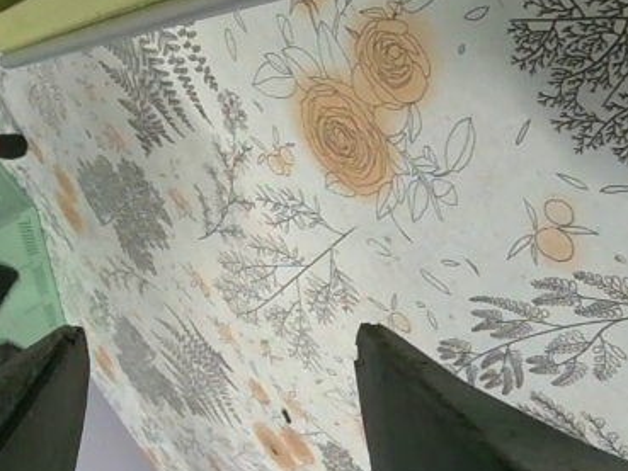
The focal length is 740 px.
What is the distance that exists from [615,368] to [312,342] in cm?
16.2

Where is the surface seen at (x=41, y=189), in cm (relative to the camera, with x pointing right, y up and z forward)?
(-22.4, 3.8, 58.1)

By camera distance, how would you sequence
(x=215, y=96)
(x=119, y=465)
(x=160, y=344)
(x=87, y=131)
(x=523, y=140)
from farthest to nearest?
1. (x=119, y=465)
2. (x=160, y=344)
3. (x=87, y=131)
4. (x=215, y=96)
5. (x=523, y=140)

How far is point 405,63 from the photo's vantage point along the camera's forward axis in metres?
0.209

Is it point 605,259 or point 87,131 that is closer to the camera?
point 605,259

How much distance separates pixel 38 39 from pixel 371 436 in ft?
0.487

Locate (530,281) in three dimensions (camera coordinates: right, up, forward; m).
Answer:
(0.061, -0.013, 0.220)

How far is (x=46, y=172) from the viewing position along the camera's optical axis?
54.4 cm

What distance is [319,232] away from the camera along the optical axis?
294 mm

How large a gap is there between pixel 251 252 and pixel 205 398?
0.760ft

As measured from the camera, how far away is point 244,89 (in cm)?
27.7

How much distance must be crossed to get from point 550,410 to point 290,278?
12.9 centimetres

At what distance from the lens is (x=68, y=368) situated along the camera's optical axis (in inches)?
4.91

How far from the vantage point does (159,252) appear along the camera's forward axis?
445 millimetres

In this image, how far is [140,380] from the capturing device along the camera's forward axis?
0.685 metres

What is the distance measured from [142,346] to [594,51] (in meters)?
0.503

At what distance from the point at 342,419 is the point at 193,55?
0.638 ft

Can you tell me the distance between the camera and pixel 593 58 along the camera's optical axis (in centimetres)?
16.8

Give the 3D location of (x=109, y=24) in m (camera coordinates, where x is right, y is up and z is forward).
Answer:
(-0.048, 0.050, 0.169)

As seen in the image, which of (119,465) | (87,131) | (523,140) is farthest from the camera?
(119,465)

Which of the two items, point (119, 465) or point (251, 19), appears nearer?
point (251, 19)

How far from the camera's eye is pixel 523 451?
83mm

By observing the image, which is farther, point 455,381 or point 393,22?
point 393,22
